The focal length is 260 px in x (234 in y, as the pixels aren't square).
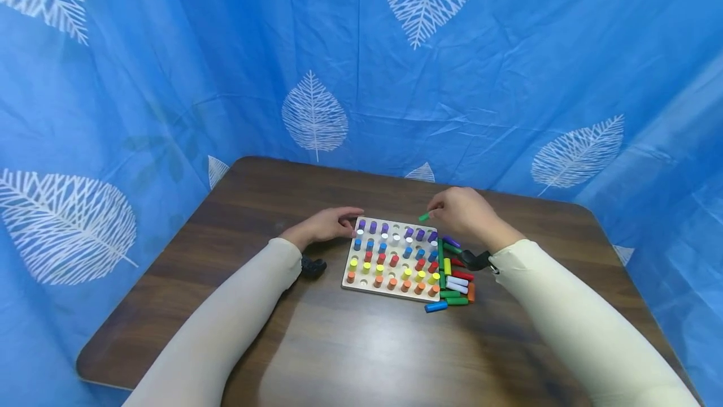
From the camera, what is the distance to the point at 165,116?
19.53 inches

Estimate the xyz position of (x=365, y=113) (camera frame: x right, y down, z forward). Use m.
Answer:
(0.015, -0.231, 0.609)

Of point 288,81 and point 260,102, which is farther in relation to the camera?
point 260,102

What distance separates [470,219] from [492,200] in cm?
40.9

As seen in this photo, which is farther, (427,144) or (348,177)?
(348,177)

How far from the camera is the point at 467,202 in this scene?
0.425 metres

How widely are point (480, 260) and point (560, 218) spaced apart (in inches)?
16.88

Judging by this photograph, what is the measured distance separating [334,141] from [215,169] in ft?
1.012

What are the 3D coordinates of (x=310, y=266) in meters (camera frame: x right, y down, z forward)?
(-0.090, 0.131, 0.497)

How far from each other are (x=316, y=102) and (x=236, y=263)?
1.381ft

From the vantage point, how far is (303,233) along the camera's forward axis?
19.76 inches

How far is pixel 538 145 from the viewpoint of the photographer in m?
0.614

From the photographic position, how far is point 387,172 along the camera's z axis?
76.6cm

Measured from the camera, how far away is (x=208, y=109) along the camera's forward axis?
1.974 feet

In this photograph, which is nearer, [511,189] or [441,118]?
[441,118]

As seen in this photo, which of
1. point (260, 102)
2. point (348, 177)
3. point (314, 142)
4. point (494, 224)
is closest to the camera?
point (494, 224)

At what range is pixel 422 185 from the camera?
791 mm

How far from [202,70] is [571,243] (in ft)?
3.035

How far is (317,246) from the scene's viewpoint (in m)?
0.575

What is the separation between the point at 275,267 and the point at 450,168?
0.527 meters

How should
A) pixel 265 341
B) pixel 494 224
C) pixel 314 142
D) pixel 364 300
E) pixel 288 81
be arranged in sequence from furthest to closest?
pixel 314 142
pixel 288 81
pixel 364 300
pixel 265 341
pixel 494 224

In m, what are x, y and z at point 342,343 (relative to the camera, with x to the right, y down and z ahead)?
(-0.027, 0.265, 0.453)

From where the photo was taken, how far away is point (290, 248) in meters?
0.462
